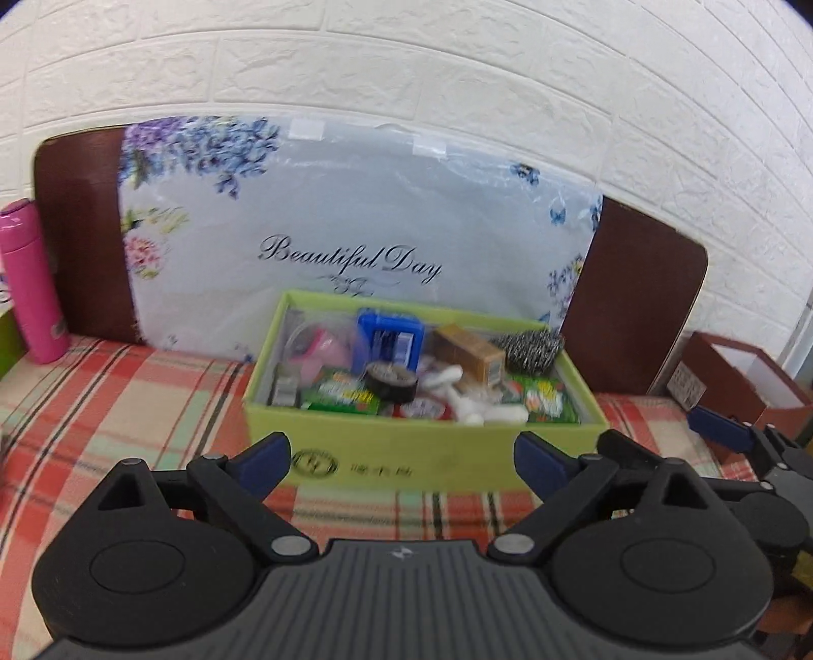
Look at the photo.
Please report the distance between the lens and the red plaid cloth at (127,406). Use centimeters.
Somewhere near 30.0 cm.
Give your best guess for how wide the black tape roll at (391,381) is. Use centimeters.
Somewhere near 4.5 cm.
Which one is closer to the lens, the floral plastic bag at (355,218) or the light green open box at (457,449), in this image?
The light green open box.
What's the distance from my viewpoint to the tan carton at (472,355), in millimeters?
Depth: 329 mm.
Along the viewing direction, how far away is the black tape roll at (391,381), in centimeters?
Looks like 30.5 cm.
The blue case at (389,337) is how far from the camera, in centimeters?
It's 32.7 cm away.
